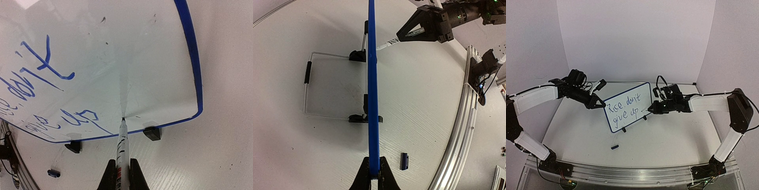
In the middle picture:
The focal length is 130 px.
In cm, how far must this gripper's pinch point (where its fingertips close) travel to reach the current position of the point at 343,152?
18.7

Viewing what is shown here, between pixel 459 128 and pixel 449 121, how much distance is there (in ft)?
0.151

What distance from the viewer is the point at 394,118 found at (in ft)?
1.039

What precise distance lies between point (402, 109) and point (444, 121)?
0.150 metres

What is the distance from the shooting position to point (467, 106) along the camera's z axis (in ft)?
1.359

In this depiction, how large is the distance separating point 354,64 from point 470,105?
1.435 feet

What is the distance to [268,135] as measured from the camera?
21.0 centimetres

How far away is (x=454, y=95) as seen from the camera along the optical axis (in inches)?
16.56

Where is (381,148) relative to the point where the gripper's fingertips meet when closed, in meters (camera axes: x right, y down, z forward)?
(0.012, 0.071, 0.188)

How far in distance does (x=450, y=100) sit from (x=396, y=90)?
0.210 meters

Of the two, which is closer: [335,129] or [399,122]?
[335,129]

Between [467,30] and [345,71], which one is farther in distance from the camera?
[467,30]

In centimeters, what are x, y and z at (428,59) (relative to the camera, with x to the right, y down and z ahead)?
(18.1, -11.5, 43.5)

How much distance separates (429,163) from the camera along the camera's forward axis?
303 millimetres

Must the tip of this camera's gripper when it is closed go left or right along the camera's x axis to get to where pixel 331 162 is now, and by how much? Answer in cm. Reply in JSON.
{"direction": "left", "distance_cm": 9.1}

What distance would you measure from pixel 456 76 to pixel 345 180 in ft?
1.660

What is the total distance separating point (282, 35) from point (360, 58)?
9.49 inches

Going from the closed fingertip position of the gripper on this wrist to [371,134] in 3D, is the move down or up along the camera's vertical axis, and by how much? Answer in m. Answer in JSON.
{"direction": "up", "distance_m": 0.029}

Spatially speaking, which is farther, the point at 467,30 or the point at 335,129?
the point at 467,30

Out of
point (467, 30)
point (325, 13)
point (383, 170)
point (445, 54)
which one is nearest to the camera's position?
point (383, 170)

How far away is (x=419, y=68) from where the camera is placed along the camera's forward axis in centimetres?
40.3

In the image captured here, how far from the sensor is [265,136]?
0.206 metres

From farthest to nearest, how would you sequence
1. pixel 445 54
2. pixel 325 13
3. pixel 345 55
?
pixel 445 54
pixel 325 13
pixel 345 55

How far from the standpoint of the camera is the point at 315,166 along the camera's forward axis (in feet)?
0.733

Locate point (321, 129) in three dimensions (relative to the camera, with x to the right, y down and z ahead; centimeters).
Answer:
(-11.1, 7.7, 25.5)

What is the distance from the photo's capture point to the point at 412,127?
1.060 feet

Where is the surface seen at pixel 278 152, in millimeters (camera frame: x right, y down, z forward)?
(-199, 122, 206)
